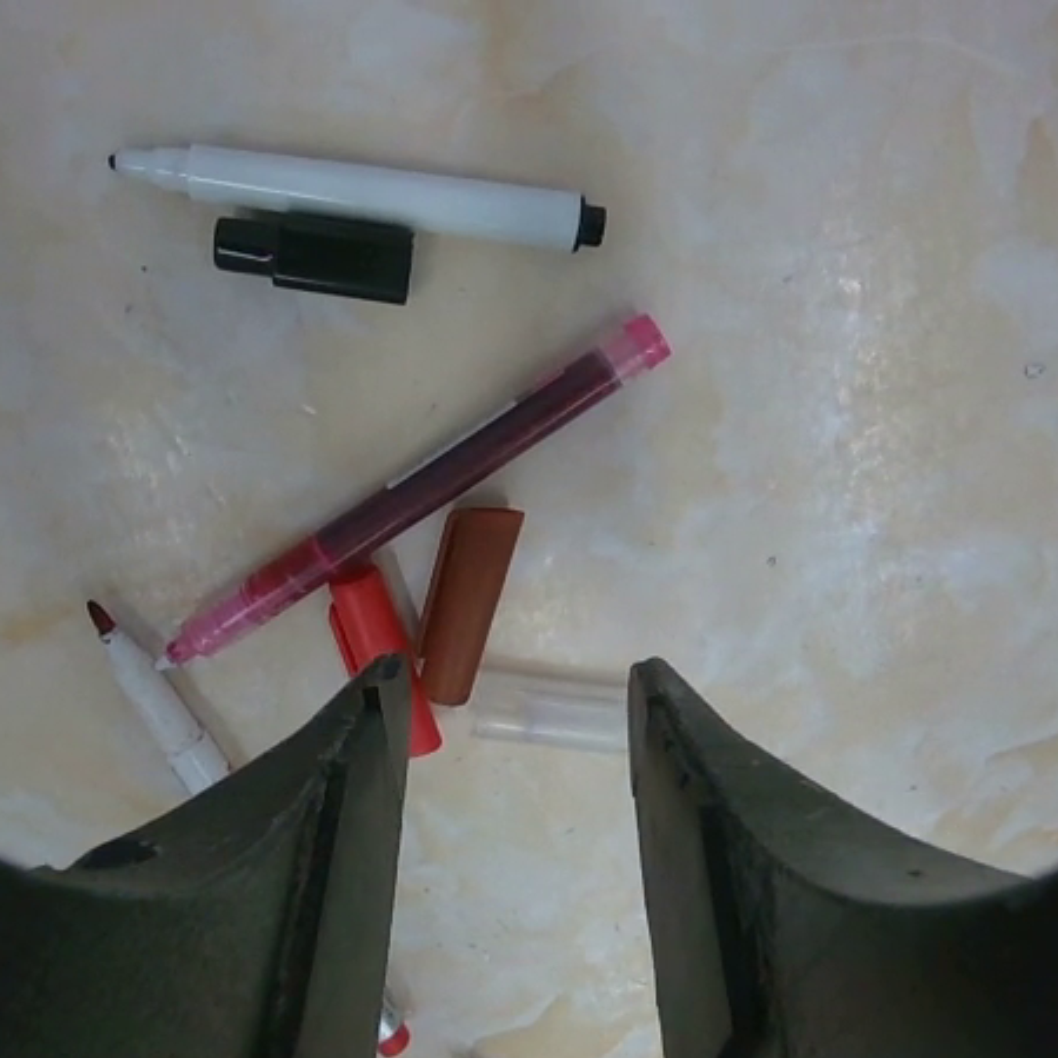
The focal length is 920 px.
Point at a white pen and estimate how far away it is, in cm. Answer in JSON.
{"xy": [450, 205], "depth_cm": 15.6}
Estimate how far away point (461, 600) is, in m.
0.180
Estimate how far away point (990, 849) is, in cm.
22.8
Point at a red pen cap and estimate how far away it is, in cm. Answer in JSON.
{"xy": [360, 617], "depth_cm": 18.1}
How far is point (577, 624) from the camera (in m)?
0.196
